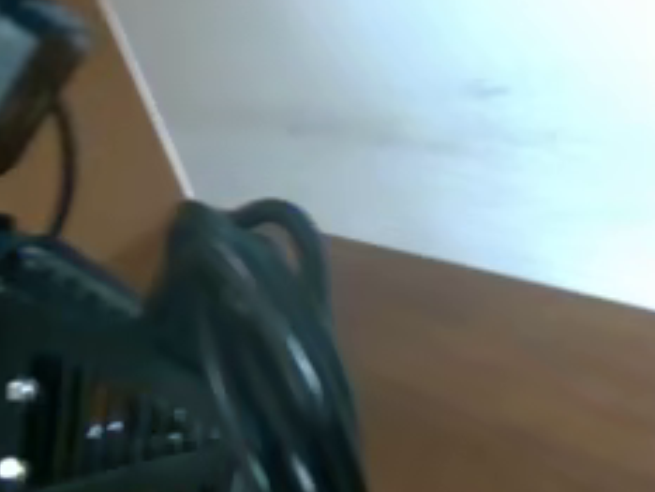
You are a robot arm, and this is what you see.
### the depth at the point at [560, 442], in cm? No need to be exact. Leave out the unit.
60

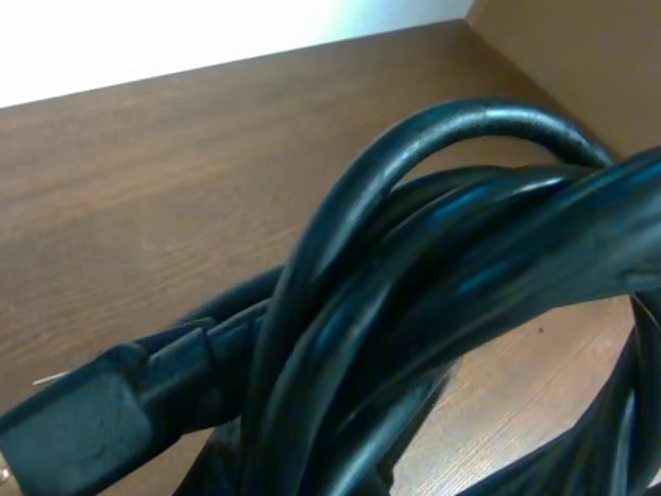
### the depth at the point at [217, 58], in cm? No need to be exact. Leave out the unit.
59

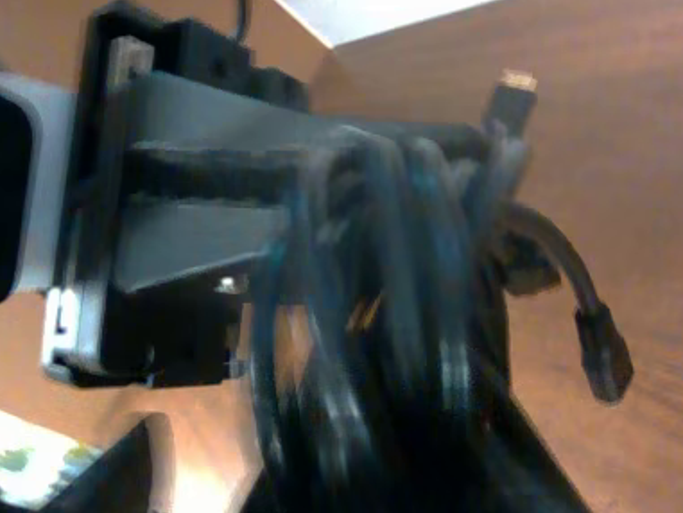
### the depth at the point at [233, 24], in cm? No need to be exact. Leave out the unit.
99

